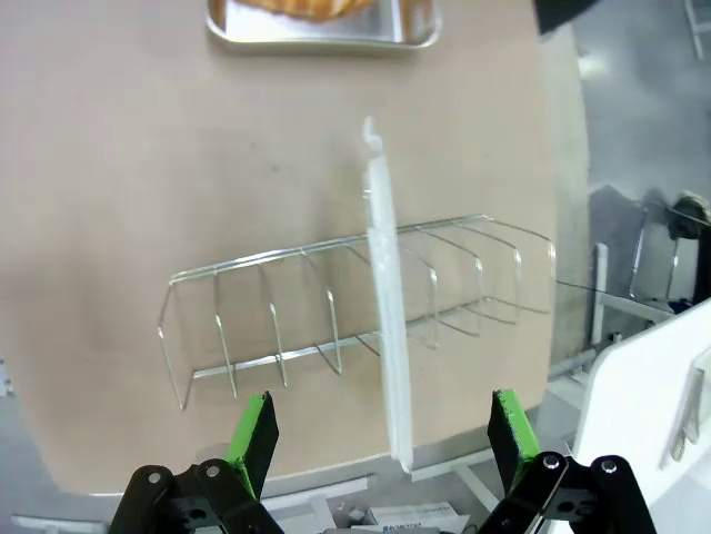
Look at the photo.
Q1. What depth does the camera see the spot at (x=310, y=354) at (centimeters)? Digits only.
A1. 35.9

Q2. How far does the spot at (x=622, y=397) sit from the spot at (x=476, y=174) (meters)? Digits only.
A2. 0.463

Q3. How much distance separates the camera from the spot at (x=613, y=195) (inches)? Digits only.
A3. 63.5

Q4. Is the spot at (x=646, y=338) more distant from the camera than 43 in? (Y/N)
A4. N

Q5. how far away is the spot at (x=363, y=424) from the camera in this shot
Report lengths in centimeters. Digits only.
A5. 39.0

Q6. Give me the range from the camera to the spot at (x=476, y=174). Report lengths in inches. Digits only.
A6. 14.8

